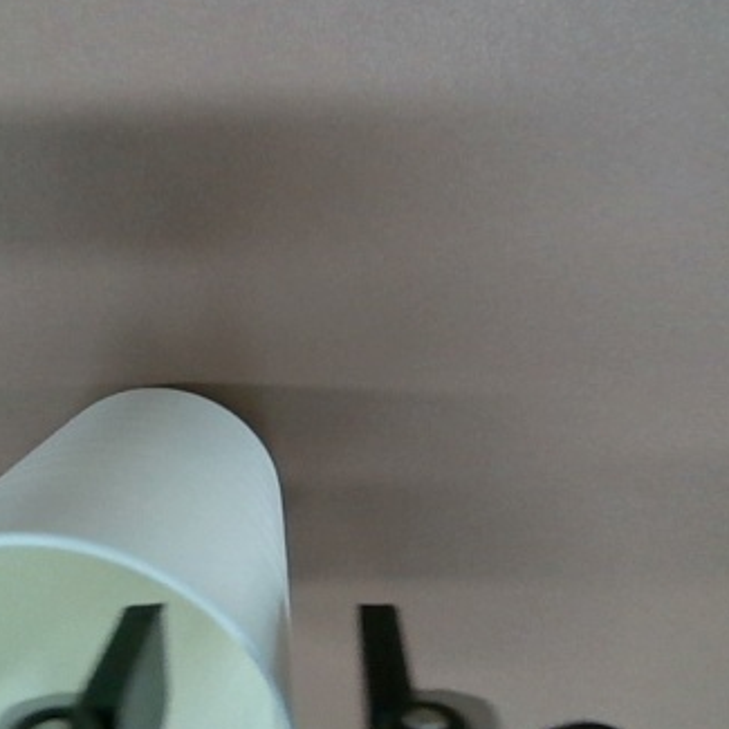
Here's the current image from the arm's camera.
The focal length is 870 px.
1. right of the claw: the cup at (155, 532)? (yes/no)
No.
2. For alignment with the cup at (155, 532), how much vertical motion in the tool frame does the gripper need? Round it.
Shift 3 cm up to line up.
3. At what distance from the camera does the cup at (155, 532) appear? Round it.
Looks like 14 cm.
